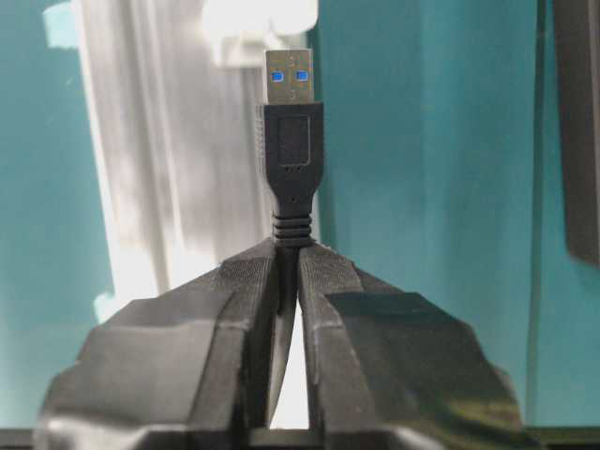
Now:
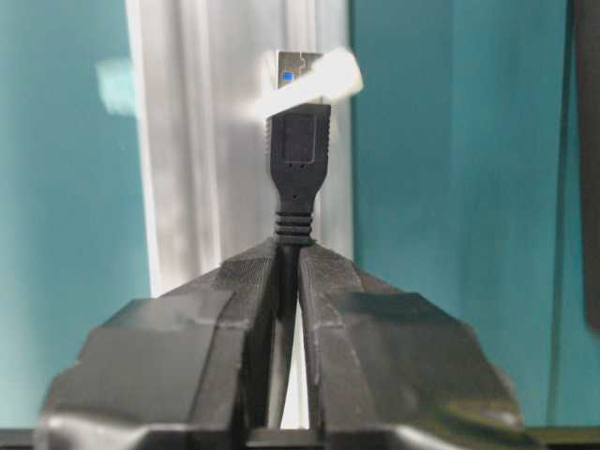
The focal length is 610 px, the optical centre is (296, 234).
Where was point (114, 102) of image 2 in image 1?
[57, 39]
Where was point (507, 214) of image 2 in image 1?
[482, 141]
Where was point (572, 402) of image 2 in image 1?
[554, 331]
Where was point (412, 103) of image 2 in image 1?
[376, 26]
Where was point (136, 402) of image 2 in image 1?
on the gripper
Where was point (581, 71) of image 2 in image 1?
out of view
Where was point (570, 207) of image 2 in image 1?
[548, 131]
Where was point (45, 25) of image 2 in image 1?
out of view
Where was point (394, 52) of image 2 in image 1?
out of view
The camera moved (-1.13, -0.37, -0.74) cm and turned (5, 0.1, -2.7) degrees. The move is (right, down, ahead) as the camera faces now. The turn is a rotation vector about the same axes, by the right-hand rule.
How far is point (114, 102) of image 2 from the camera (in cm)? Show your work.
Match in image 1: (57, 39)
Lens distortion: small
Without the rotation = (57, 39) rotated by (-5, -0.1, 2.7) degrees = (70, 85)
Shift in x = 70 - 114 = -44 px
Pixels from centre = 70 - 296 = -226 px
Depth = (focal length * move right - pixels from centre * move ahead) / shift = (610 * (-1.13) - (-226) * (-0.74)) / (-44) = (-689.3 - 167.24) / (-44) = -856.54 / (-44) = 19.5 cm
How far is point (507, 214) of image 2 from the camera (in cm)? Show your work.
Match in image 1: (482, 141)
Lens distortion: small
Without the rotation = (482, 141) rotated by (-5, -0.1, 2.7) degrees = (482, 204)
Shift in x = 482 - 507 = -25 px
Pixels from centre = 482 - 296 = 186 px
Depth = (focal length * move right - pixels from centre * move ahead) / shift = (610 * (-1.13) - 186 * (-0.74)) / (-25) = (-689.3 - (-137.64)) / (-25) = -551.66 / (-25) = 22.1 cm
